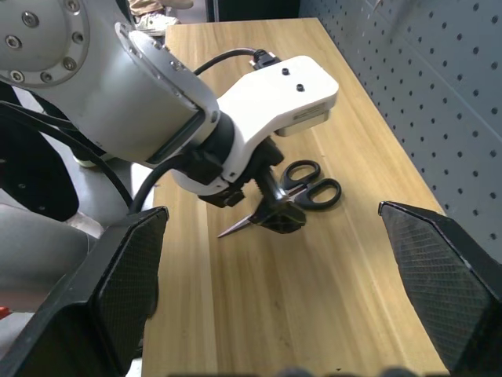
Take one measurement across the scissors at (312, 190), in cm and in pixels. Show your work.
Actual span ≈ 6.4 cm
Edge pixels: (286, 167), (330, 207)
Span in the image = √((330 - 286)² + (207 - 167)²) = 59 px
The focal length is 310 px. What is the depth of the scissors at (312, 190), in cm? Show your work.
Depth = focal length × actual span / span in the image = 310 × 6.4 / 59 = 33.6 cm
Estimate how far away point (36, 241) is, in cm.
29.8
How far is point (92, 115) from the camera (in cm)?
14.6
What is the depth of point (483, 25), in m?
0.236
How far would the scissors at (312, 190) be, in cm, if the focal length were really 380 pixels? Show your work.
Depth = focal length × actual span / span in the image = 380 × 6.4 / 59 = 41.2 cm
